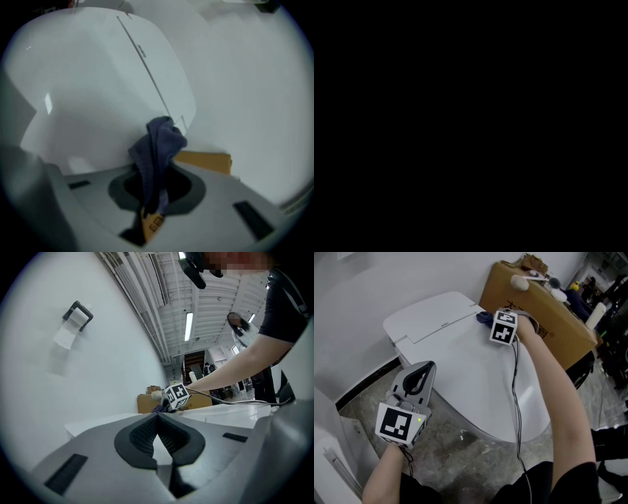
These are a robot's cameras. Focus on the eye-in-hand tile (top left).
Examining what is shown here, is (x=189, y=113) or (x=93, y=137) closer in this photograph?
(x=93, y=137)

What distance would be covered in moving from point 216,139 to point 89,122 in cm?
55.3

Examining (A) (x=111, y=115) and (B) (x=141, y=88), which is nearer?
(A) (x=111, y=115)

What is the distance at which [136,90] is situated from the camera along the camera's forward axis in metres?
0.099

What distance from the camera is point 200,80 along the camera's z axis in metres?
0.299

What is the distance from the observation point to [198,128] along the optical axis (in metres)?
0.431

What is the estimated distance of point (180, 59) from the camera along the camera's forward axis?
29.4 centimetres

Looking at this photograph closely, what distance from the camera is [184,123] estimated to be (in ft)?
0.627

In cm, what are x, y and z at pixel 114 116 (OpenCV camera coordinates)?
(-4.9, -1.0, 7.8)

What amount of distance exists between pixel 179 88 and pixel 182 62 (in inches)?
10.01

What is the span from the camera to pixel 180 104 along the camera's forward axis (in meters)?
0.179

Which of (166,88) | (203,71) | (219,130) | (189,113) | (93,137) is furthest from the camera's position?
(219,130)

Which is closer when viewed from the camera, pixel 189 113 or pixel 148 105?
pixel 148 105

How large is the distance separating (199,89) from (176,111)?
0.274 m

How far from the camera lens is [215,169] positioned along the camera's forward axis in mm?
320

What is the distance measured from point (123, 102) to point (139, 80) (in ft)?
0.150

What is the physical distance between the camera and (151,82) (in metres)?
0.119

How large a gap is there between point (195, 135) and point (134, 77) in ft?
1.582

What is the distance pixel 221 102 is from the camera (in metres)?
0.289

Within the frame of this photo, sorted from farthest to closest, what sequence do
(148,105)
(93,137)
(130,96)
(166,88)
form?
(166,88), (148,105), (130,96), (93,137)

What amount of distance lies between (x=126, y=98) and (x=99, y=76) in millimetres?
43

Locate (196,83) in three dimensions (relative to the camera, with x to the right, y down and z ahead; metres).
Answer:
(0.197, -0.212, 0.318)

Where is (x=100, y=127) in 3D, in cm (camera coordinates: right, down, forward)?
(-5.9, 0.2, 6.8)
